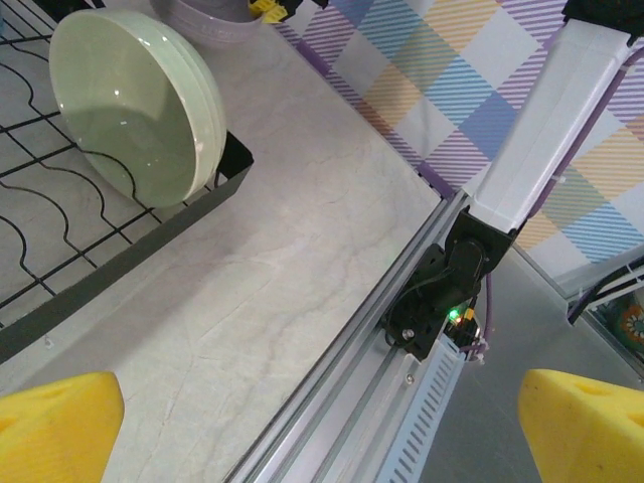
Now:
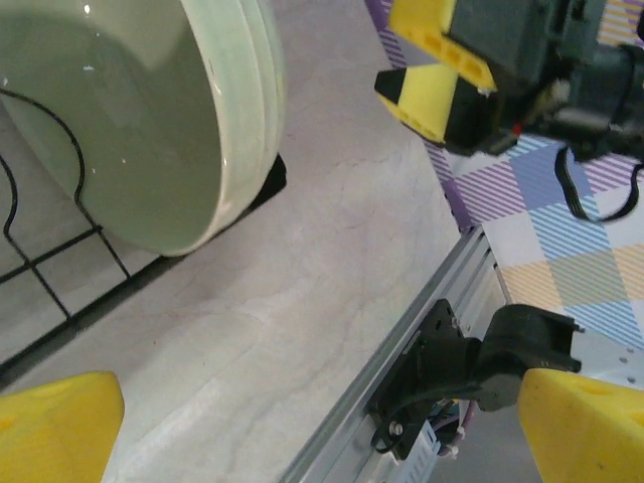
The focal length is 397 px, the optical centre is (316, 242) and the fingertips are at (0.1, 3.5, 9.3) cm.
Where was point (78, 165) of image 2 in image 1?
[131, 180]
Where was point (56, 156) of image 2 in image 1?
[118, 176]
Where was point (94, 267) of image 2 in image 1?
[147, 226]
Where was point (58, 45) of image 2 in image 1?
[108, 120]
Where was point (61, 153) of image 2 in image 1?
[120, 174]
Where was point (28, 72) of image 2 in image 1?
[97, 138]
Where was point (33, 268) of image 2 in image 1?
[119, 232]
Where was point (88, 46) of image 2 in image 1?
[122, 114]
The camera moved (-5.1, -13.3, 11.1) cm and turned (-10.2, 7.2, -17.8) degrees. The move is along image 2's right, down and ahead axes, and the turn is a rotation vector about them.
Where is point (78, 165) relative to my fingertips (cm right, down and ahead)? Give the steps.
Match in image 1: (131, 180)
Lens distortion: small
Without the rotation = (131, 180) rotated by (10.2, -7.2, 17.8) degrees = (97, 28)
Disparity in y = 28 − 165 = -137 px
Pixels from centre = 28 − 242 = -214 px
Depth = (focal length × move down − pixels from centre × move ahead) / disparity = (397 × (-13.3) − (-214) × 11.1) / (-137) = (-5280.1 − (-2375.4)) / (-137) = -2904.7 / (-137) = 21.2 cm
Right of the camera = (x − centre x) × depth / focal length = (78 − 316) × 21.2 / 397 = -12.7 cm
Down from the camera = (y − centre y) × depth / focal length = (165 − 242) × 21.2 / 397 = -4.1 cm
Offset = (right, down, depth) − fingertips = (-12.7, -4.1, 21.2) − (0.1, 3.5, 9.3) = (-12.8, -7.6, 11.9) cm
Is that point where the fingertips would close? no
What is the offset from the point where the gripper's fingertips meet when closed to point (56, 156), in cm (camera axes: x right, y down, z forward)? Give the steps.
Match in image 1: (118, 176)
Lens distortion: small
Without the rotation = (118, 176) rotated by (10.2, -7.2, 17.8) degrees = (83, 18)
Disparity in y = 18 − 156 = -138 px
Pixels from centre = 18 − 242 = -224 px
Depth = (focal length × move down − pixels from centre × move ahead) / disparity = (397 × (-13.3) − (-224) × 11.1) / (-138) = (-5280.1 − (-2486.4)) / (-138) = -2793.7 / (-138) = 20.2 cm
Right of the camera ≈ -13.4 cm
Down from the camera ≈ -4.5 cm
Offset = (right, down, depth) − fingertips = (-13.4, -4.5, 20.2) − (0.1, 3.5, 9.3) = (-13.5, -8.0, 10.9) cm
Is that point where the fingertips would close? no
